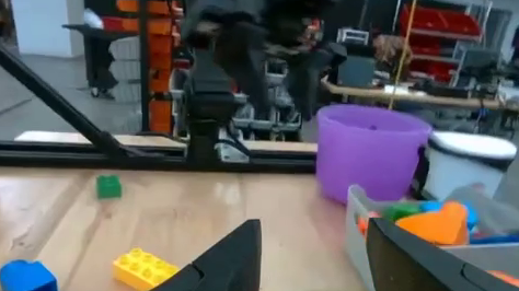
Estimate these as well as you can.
* **tool-frame move to the yellow brick at column 141, row 271:** left: 143 millimetres, down: 155 millimetres and forward: 190 millimetres
